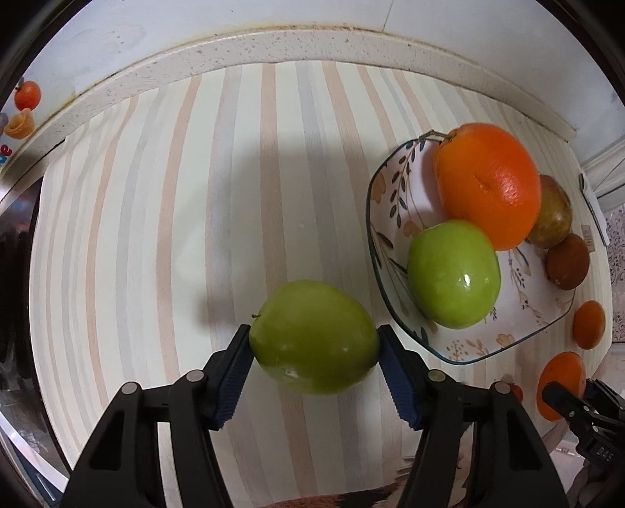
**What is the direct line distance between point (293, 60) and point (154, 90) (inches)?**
6.3

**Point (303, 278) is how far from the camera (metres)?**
0.147

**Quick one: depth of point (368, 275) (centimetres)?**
15.0

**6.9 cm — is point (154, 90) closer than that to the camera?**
No

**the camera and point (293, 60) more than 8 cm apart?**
Yes

